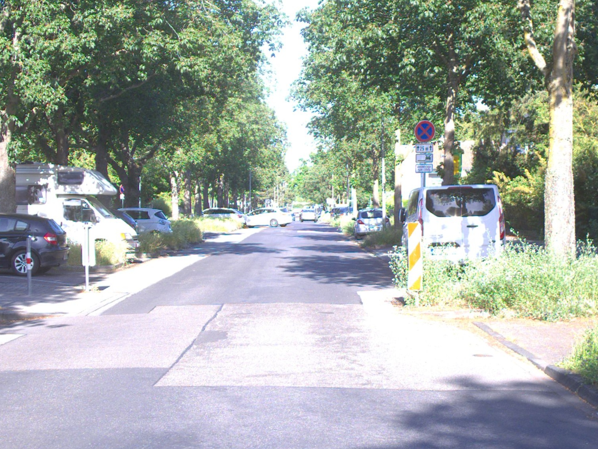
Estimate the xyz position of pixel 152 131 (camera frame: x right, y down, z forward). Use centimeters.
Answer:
(-598, -377, 5547)

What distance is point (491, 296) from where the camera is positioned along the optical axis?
753 inches

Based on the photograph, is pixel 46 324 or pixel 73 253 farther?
pixel 73 253

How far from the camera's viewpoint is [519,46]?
35.1 meters

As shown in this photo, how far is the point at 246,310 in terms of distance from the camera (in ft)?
67.4

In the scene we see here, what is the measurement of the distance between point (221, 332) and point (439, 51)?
19.8 m

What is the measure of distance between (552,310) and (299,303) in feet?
15.2

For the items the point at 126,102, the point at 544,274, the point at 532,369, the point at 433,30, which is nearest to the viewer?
the point at 532,369

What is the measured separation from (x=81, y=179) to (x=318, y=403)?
29.6 m

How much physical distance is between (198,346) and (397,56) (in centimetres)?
2370

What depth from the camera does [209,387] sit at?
1177 cm

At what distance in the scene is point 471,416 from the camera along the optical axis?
34.3ft

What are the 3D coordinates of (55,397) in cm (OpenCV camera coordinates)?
(-198, 140, 1107)

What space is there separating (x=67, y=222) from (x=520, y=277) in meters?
15.8

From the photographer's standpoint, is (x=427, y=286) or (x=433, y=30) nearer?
(x=427, y=286)

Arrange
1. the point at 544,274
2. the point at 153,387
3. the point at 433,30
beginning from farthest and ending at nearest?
the point at 433,30 > the point at 544,274 > the point at 153,387

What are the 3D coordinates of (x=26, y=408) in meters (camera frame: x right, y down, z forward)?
(-2.11, 1.42, 10.55)

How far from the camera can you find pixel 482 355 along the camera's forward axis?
14756 millimetres

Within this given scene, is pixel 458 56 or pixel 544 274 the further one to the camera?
pixel 458 56

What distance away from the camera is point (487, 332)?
17.5 meters

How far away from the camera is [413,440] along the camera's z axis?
9.06 metres

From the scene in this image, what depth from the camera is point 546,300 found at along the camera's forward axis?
18.7 meters

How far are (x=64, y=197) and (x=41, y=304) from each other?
53.9 feet
